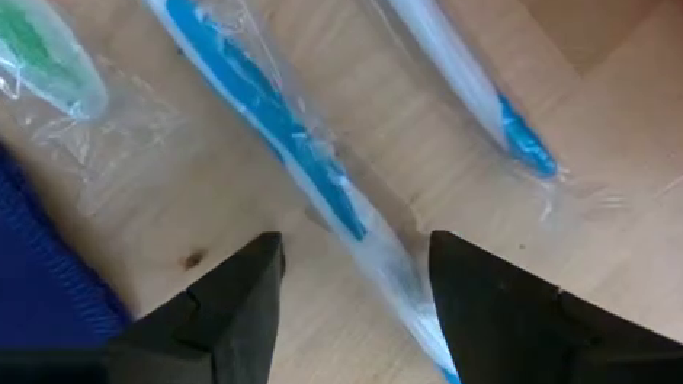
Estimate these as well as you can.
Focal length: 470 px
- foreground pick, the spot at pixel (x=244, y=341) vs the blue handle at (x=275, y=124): The spot at pixel (x=244, y=341)
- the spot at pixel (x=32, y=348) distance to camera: 9cm
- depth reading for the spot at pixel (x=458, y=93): 10cm
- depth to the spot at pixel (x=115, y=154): 9cm
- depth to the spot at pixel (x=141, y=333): 6cm
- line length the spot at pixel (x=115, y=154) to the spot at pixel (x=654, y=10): 12cm
